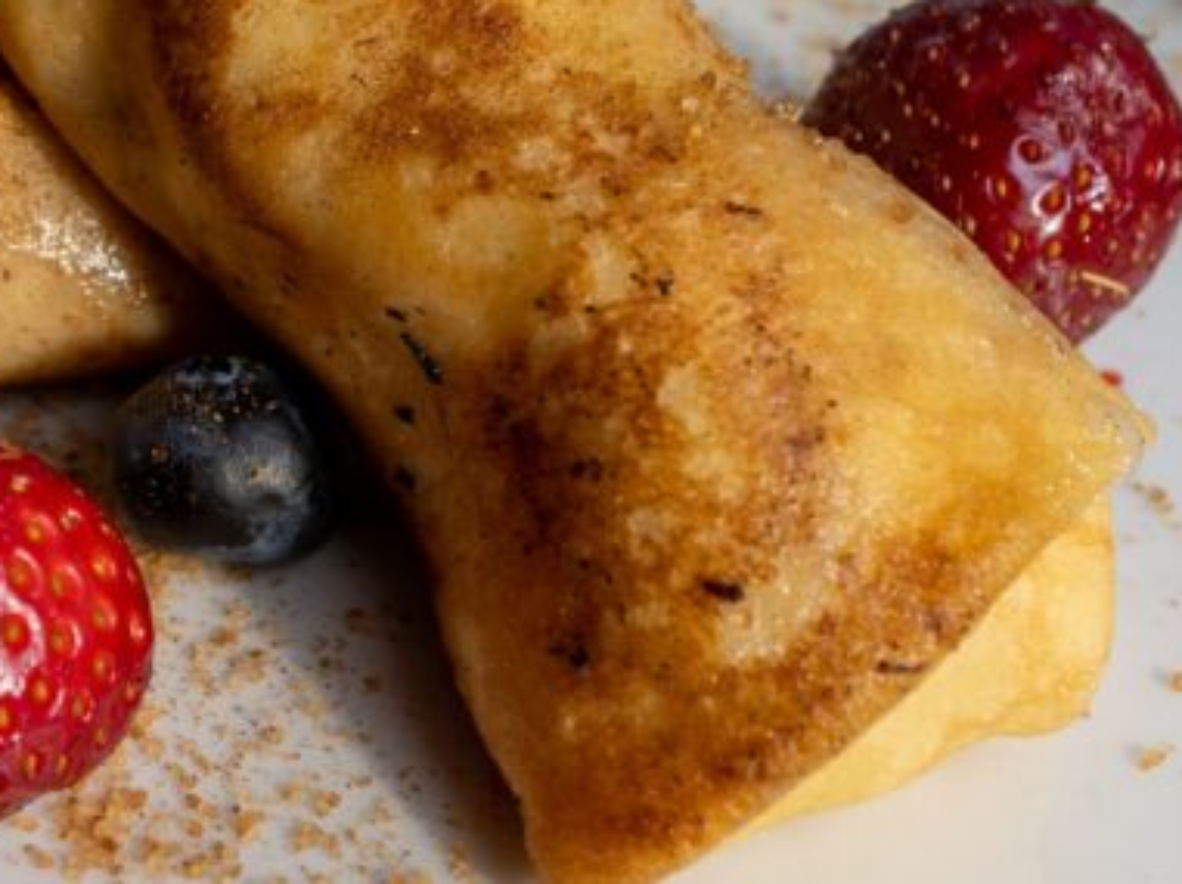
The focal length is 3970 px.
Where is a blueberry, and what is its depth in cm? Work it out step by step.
Location: (224, 460)
Endpoints: (116, 417), (336, 507)
Apparent size = √((336 − 116)² + (507 − 417)²) = 238 px
Real size ≈ 1.8 cm
Distance = focal length × real size ÷ apparent size = 3970 × 1.8 ÷ 238 = 30.0 cm
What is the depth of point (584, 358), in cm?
27.6
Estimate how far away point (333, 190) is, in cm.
28.7
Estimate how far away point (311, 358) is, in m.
0.297
